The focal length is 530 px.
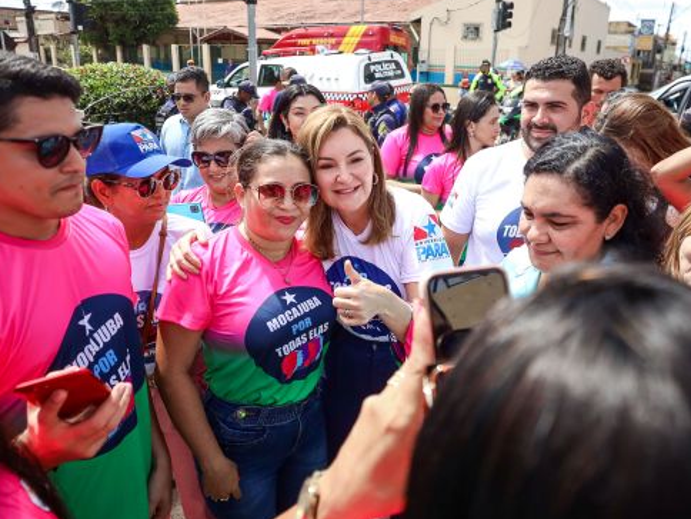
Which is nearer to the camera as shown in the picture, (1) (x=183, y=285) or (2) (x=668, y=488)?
(2) (x=668, y=488)

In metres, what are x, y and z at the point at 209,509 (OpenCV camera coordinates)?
(-0.56, 1.02, 2.29)

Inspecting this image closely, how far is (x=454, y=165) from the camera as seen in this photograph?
423 centimetres

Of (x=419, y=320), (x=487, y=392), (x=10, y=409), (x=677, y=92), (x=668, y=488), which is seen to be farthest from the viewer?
(x=677, y=92)

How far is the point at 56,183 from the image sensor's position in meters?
1.51

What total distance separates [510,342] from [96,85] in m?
11.9

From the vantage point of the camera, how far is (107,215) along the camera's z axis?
1.95 m

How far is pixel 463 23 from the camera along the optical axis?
27460 millimetres

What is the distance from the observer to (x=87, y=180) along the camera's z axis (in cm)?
237

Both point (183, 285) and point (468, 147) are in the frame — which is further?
point (468, 147)

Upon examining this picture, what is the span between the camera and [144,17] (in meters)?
30.1

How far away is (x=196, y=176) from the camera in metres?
4.27

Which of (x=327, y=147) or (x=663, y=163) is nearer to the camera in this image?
(x=327, y=147)

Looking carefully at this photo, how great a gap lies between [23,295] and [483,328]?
1321 millimetres

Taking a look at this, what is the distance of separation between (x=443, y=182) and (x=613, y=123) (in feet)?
4.33

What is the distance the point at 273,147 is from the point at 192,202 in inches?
52.8

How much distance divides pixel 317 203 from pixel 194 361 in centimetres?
79

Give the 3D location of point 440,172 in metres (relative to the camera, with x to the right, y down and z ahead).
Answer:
(0.76, -0.70, 4.19)

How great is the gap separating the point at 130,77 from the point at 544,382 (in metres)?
12.2

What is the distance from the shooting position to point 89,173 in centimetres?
230

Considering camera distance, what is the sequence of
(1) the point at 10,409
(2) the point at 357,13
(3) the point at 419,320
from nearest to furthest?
1. (3) the point at 419,320
2. (1) the point at 10,409
3. (2) the point at 357,13

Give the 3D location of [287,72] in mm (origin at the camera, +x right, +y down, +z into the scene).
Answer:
(-1163, -3793, 10541)

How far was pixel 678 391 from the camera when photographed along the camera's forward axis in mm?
489
